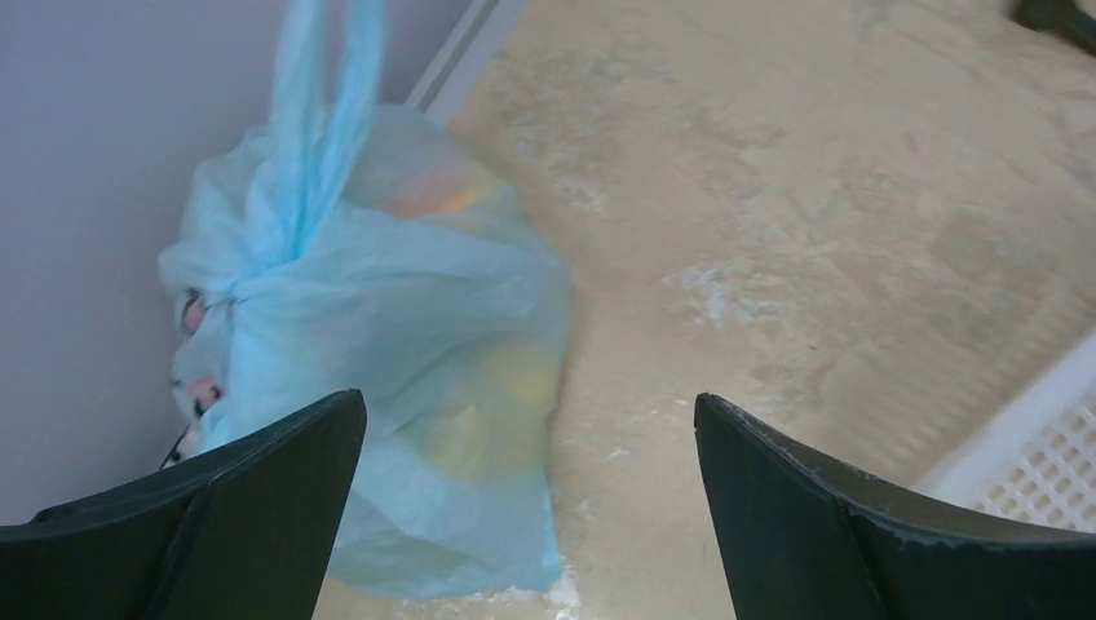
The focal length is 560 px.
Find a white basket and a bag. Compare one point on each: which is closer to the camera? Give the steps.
White basket: pixel (1033, 491), depth ~ 31.8 cm
Bag: pixel (363, 274), depth ~ 23.5 cm
Comparison: 23.5 < 31.8
Closer: bag
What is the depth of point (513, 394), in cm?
29.8
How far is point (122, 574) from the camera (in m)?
0.065
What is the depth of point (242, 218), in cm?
24.9
